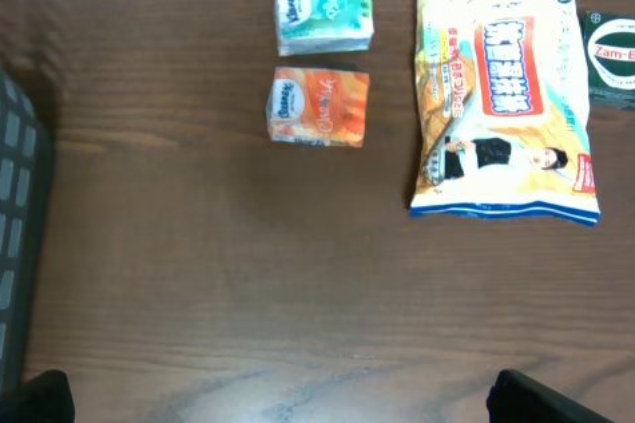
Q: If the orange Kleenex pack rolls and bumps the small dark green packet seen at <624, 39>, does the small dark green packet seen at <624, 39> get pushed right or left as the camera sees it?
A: Right.
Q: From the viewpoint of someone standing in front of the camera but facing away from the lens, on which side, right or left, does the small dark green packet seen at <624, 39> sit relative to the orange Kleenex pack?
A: Right.
